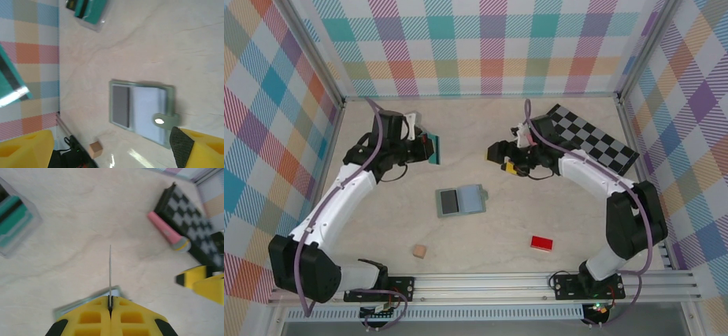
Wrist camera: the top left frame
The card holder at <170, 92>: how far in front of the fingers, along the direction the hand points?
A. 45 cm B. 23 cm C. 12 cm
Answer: C
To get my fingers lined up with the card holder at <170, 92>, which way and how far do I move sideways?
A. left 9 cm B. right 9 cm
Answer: B
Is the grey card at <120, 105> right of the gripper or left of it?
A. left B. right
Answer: B
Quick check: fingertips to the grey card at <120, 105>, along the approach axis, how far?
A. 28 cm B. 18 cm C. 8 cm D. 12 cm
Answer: B
